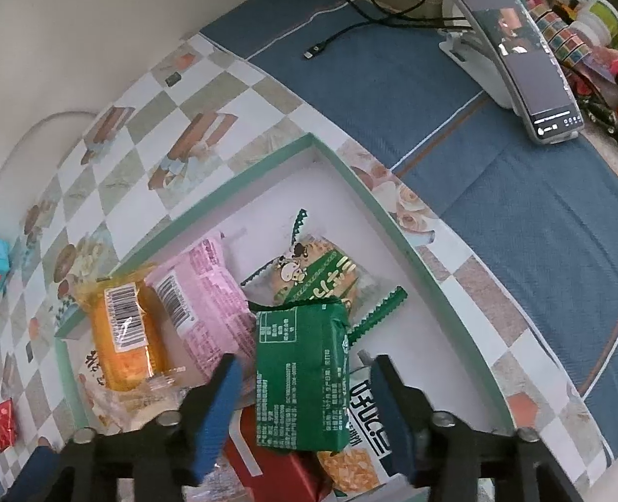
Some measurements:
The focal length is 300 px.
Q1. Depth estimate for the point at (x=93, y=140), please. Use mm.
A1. 323

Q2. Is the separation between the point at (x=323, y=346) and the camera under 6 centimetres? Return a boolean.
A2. False

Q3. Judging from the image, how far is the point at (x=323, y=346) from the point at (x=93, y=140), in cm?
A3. 41

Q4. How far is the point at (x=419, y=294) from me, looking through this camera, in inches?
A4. 7

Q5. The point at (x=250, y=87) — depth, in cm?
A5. 27

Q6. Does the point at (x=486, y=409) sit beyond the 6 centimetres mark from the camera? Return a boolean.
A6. True

